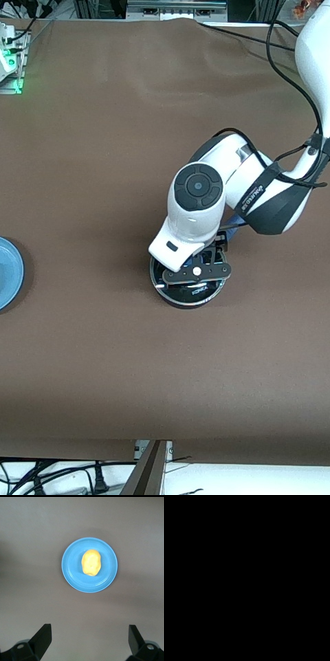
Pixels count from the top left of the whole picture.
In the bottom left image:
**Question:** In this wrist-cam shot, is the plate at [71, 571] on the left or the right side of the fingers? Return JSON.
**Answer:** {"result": "left"}

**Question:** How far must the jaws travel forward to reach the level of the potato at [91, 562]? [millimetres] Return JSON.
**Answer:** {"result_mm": 286}

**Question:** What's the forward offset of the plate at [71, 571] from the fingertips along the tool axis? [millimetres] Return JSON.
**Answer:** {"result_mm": 334}

